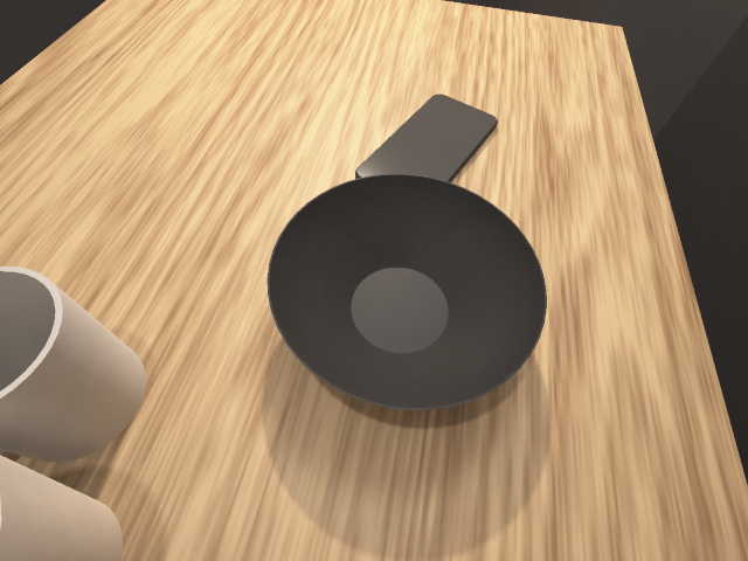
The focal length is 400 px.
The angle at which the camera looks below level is 57 degrees.
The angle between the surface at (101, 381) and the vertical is 0 degrees.
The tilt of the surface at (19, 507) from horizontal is 83 degrees.
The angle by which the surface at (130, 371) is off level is 90 degrees.
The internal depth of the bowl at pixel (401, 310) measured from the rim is 5 cm.
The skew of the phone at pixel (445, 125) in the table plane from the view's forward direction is 30 degrees.
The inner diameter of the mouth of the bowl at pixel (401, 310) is 17 cm.
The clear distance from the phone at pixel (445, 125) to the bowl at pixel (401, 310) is 3 cm.
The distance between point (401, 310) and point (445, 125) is 21 cm.
